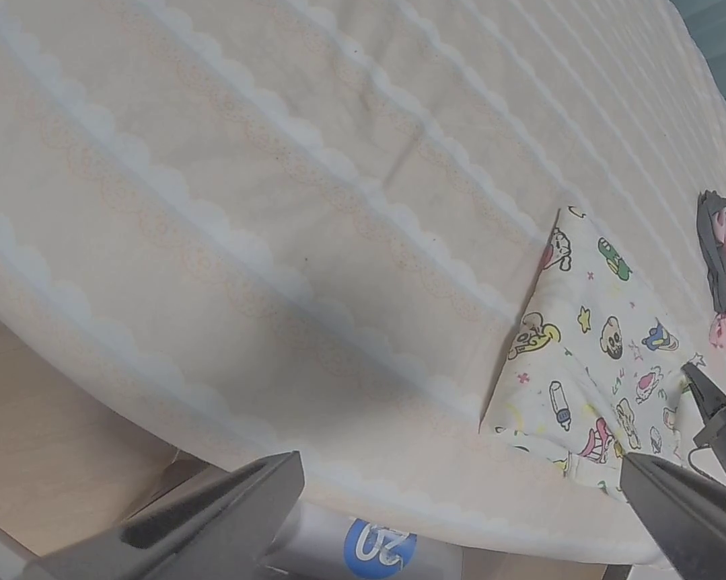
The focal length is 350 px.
In this image, the depth of the point at (247, 544) is roughly 7.2 cm.
Of the point at (630, 241) and the point at (324, 177), the one nearer the lens is the point at (324, 177).
Looking through the camera, the point at (270, 9) is about 20.4 cm away.
The distance separating the point at (630, 241) and the point at (247, 544) is roughly 43.3 cm.
Of the point at (247, 76) and the point at (490, 323), the one farther from the camera is the point at (490, 323).
In the real scene, the point at (270, 9) and the point at (347, 480) are separated by 30.9 cm, point to point.
The actual distance between the point at (324, 177) and the point at (490, 323) is close to 15.0 cm.
The depth of the point at (347, 480) is 20.0 cm.
